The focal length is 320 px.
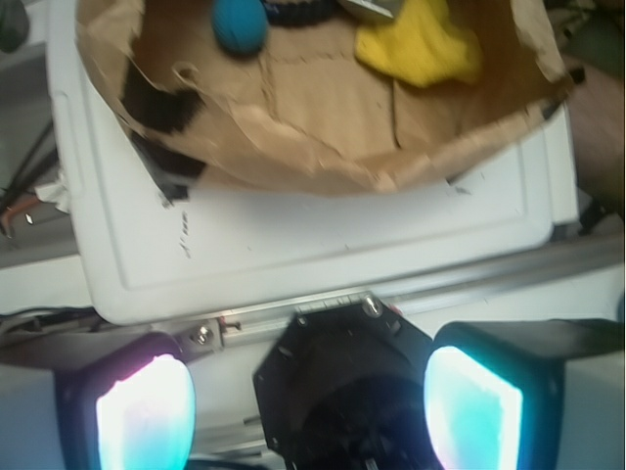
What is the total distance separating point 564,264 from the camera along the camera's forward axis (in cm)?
26.7

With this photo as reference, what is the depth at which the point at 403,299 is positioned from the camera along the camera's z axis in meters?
0.266

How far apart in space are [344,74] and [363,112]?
0.034 m

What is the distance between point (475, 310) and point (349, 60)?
232 mm

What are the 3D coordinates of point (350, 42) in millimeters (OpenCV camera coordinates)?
(43, -159, 254)

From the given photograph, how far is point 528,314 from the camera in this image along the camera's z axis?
26.8 centimetres

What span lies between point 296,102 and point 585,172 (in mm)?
262

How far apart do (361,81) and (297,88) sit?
2.02 inches

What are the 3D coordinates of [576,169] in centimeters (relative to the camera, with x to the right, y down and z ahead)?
(24.7, -6.2, 26.5)

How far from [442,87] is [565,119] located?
126 mm

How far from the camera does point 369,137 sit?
25.4 centimetres

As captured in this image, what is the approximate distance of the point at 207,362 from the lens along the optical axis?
0.881 feet

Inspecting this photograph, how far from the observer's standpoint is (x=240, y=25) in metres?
0.232

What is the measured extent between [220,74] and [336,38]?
0.322 feet

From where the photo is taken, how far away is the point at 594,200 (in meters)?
0.265

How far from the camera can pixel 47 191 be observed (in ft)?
0.876

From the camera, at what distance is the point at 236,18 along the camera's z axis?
0.231m

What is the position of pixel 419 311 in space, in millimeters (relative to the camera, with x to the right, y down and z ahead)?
(101, 60, 266)
